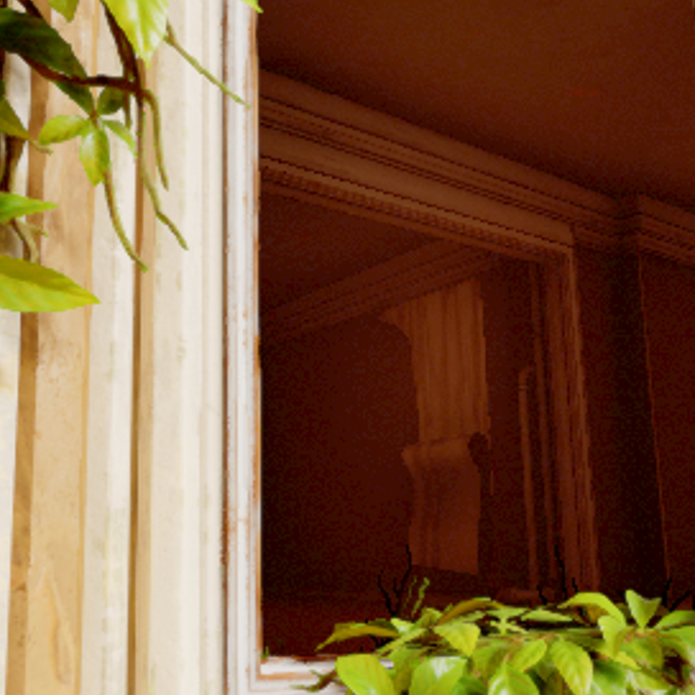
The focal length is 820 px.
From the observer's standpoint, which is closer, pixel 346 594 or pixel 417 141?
pixel 417 141

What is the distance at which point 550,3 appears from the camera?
4935 millimetres

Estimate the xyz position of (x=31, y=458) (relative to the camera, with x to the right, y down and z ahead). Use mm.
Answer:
(-415, 149, 1074)

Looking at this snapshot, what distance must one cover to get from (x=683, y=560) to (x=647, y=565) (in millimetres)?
341

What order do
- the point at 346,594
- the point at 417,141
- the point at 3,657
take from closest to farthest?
the point at 3,657, the point at 417,141, the point at 346,594

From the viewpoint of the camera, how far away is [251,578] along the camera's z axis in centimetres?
138

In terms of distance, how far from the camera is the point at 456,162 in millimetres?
6537

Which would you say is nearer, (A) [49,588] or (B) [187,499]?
(A) [49,588]

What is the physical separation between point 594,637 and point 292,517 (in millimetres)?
9452

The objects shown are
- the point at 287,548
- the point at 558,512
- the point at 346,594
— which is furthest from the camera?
the point at 287,548

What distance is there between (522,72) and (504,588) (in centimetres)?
445

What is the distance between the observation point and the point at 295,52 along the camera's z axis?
5361 mm

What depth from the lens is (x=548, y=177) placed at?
7245 mm

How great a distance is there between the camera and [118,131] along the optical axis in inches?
41.6

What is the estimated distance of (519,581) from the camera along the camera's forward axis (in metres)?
7.43

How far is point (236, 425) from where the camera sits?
1373mm

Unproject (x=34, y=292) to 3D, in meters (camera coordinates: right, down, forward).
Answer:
(-0.38, -0.06, 1.01)

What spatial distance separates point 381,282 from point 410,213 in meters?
3.32

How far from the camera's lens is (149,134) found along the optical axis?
1356 millimetres

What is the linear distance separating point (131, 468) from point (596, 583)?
20.5 feet

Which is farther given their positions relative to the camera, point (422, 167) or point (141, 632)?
point (422, 167)

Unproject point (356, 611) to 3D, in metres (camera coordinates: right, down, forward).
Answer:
(0.09, 2.62, 7.93)

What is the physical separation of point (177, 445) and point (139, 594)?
23 centimetres
